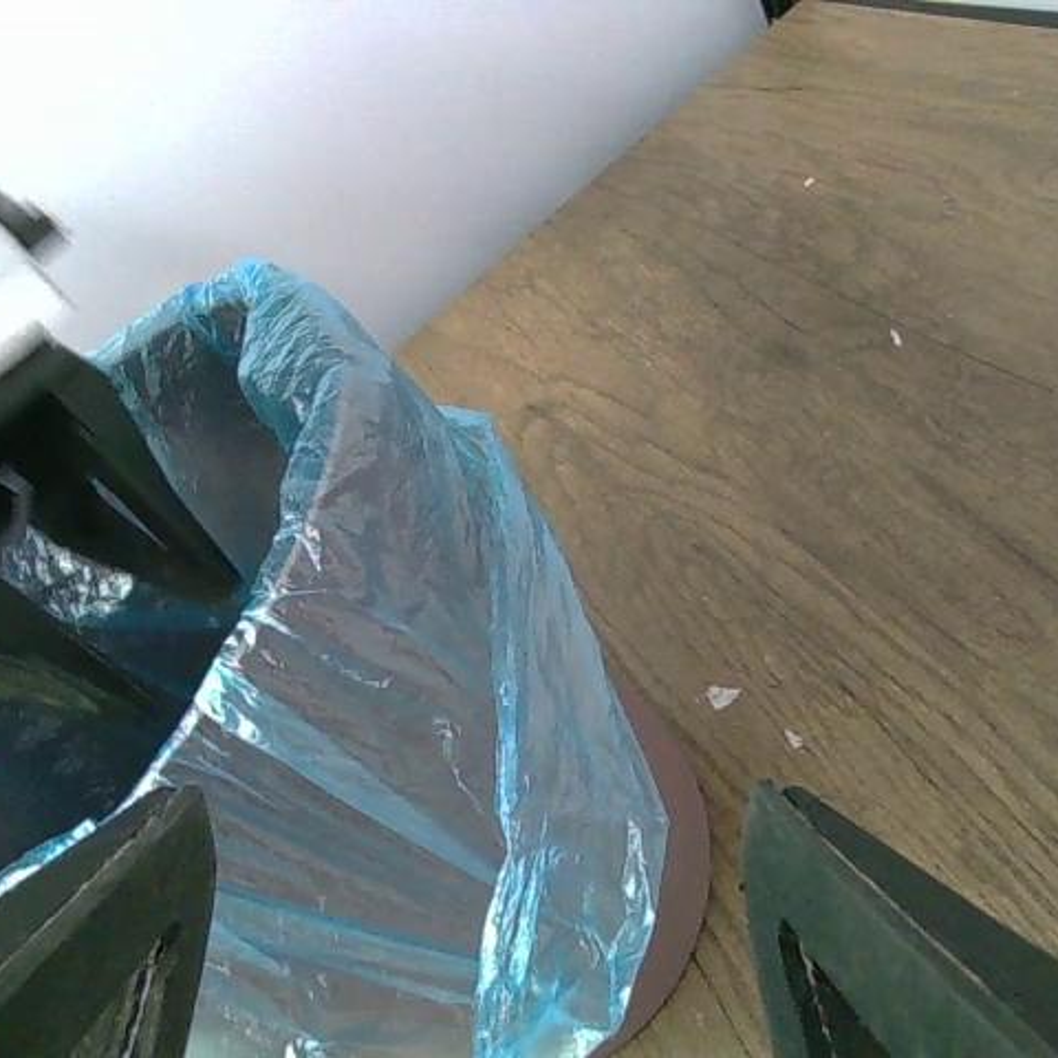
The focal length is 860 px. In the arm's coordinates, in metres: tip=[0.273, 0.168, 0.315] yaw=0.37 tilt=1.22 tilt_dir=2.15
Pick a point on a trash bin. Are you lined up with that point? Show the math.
Trash bin: pixel (679, 871)
Where the gripper would land if lowered vertically: below the image
Offset right in the image ≈ -0.073 m
Offset up in the image ≈ 0.105 m
Image right, in the arm's axes = (cos(yaw), sin(yaw)) = (cos(0.37), sin(0.37)) = (0.932, 0.362)
Image up, in the arm's axes = (-sin(yaw), cos(yaw)) = (-0.362, 0.932)
Move = offset right * image right + offset up * image up = -0.073 * (0.932, 0.362) + 0.105 * (-0.362, 0.932) = (-0.106, 0.071) m
Goal = tip + move = (0.273, 0.168) + (-0.106, 0.071) = (0.167, 0.239) m
Length of the move = sqrt((-0.106)^2 + 0.071^2) = 0.128 m
Lined up (within 0.02 m)? 0.128 >= 0.02, so no
